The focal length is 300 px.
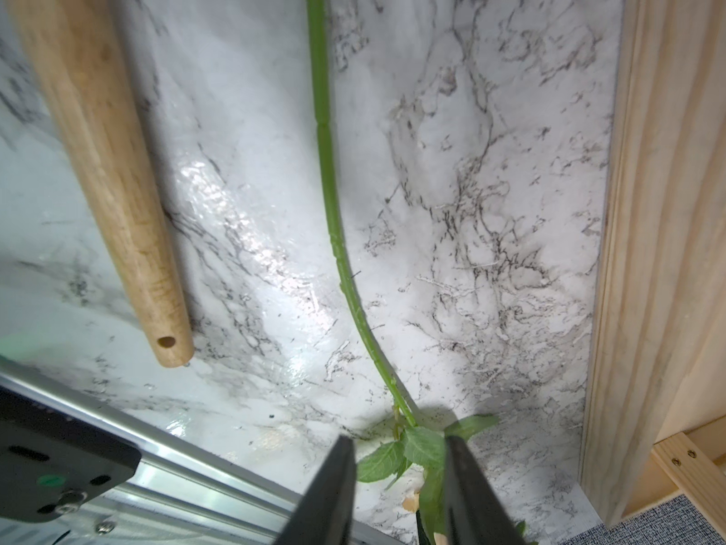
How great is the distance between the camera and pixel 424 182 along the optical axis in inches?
4.81

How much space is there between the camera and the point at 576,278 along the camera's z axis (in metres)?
0.167

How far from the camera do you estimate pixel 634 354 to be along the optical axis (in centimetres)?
16.4

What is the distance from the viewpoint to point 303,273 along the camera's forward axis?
5.41 inches

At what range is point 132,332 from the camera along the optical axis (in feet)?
0.465

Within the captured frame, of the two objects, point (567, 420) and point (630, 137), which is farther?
point (567, 420)

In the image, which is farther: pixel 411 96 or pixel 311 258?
pixel 311 258

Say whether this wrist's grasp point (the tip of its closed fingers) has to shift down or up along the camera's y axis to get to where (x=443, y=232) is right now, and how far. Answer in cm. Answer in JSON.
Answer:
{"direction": "up", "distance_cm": 6.9}

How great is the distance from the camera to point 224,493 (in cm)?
22.4

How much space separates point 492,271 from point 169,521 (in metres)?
0.276

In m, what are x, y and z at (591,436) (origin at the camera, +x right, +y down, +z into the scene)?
(0.220, 0.147, 0.268)

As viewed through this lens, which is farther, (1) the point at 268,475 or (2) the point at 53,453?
(1) the point at 268,475

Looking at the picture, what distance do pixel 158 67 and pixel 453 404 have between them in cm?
22.8

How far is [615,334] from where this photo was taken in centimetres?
17.5

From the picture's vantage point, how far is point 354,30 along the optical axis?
0.094 metres

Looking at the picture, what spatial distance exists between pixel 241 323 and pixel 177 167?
68 mm

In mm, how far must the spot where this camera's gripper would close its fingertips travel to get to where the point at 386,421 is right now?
128

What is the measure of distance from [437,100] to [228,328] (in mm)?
127

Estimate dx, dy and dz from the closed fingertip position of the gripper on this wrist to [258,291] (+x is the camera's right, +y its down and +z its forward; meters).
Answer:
(-0.055, -0.044, 0.046)

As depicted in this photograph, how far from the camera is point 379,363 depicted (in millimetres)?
170

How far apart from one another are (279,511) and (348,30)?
1.001 ft

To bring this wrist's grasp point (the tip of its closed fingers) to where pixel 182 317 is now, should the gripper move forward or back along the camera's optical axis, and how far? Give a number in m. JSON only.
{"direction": "forward", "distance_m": 0.034}

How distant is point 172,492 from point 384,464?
140 millimetres

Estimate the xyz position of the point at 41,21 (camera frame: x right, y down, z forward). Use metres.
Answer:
(-0.070, -0.051, 0.076)

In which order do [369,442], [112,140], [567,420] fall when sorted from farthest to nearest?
[567,420] > [369,442] > [112,140]

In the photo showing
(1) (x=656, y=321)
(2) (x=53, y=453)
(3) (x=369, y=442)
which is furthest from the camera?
(3) (x=369, y=442)

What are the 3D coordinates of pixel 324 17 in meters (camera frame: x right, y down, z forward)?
(-0.010, -0.069, 0.091)
